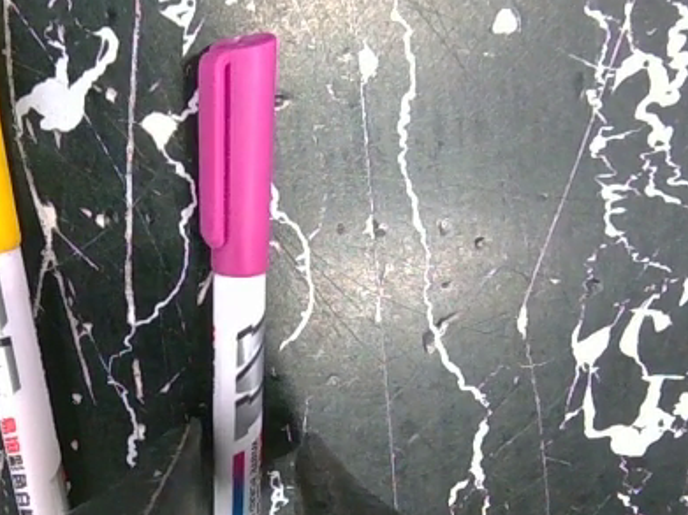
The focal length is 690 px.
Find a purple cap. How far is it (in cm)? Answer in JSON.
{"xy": [240, 65], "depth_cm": 11.3}
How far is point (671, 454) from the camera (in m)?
0.173
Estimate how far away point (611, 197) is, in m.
0.143
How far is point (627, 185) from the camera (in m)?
0.143
